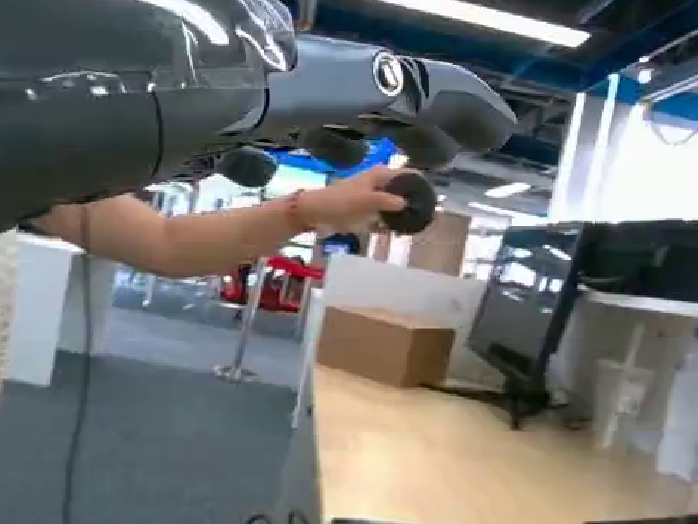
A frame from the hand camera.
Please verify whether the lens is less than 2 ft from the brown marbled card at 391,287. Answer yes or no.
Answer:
I can't spot any brown marbled card.
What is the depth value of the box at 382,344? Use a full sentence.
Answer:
Looking through the camera, the box at 382,344 is about 4 ft away.
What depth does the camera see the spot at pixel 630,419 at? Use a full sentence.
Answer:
The camera sees the spot at pixel 630,419 at a depth of 3 ft.
